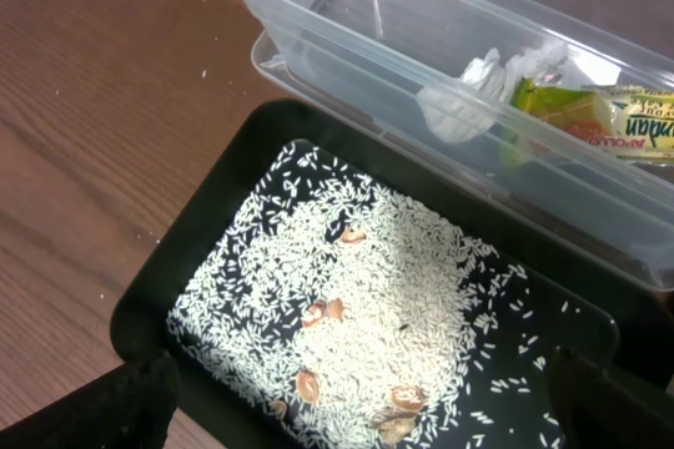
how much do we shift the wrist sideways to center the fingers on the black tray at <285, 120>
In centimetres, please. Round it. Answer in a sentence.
Taken left-right from the claw, the black tray at <285, 120> is located 5 cm to the left.

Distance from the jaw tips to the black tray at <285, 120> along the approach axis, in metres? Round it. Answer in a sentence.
Along where the gripper points, the separation between its tips and the black tray at <285, 120> is 0.21 m.

